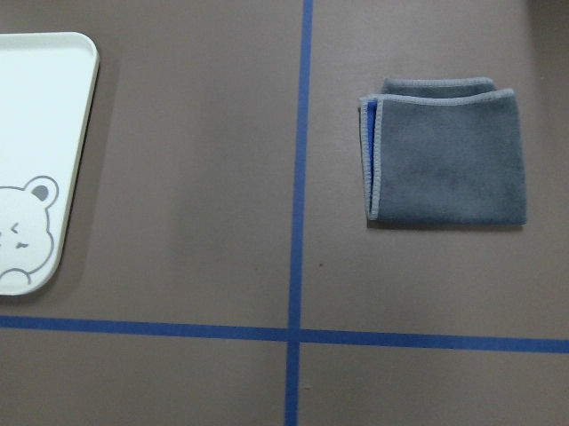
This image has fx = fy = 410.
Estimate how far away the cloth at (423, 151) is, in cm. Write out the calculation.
Physical span ≈ 12.9 cm
Opposite edges: (362, 152), (521, 151)
Apparent span = sqrt((521 - 362)^2 + (152 - 151)^2) = 159 px
Depth = focal length * physical span / apparent span = 410 * 12.9 / 159 = 33.3 cm
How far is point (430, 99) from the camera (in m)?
0.362
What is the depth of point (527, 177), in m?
0.345
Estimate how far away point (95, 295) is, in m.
0.347
